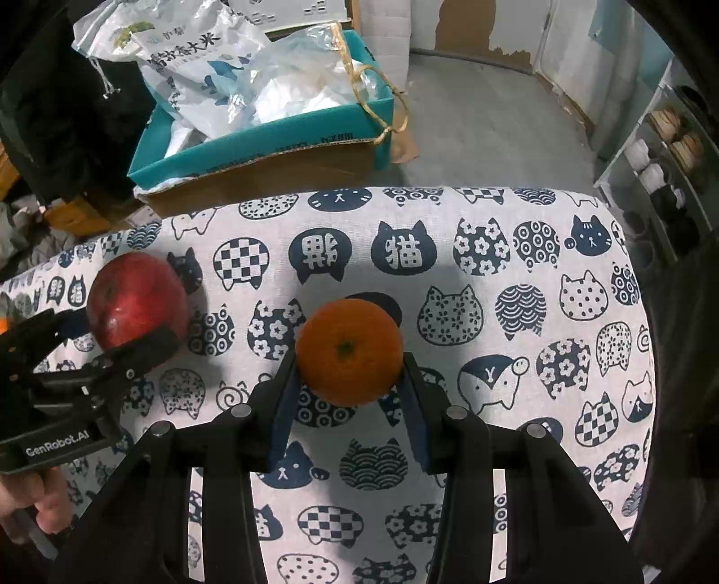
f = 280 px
Give the depth of the table located at x=449, y=278 relative to the camera. [centimetres] A rough figure will do.
Answer:
around 16 cm
Give the depth of the point at x=375, y=85 relative to the camera. [centimetres] A rough figure will do.
Answer:
around 25 cm
Give the depth of the point at x=547, y=240 relative to the camera. [centimetres] A rough figure will do.
Answer:
around 16 cm
Give the depth of the point at x=500, y=377 relative to the camera. [centimetres] A rough figure will do.
Answer:
around 15 cm
Give the depth of the point at x=364, y=150 relative to the camera. [centimetres] A rough figure will do.
Answer:
around 31 cm
Give the depth of the point at x=483, y=300 relative to the camera. [centimetres] A rough figure will do.
Answer:
around 16 cm
what is distance between the table located at x=449, y=278 and the point at x=375, y=85
[centimetres] A rough figure will do.
Answer:
around 24 cm
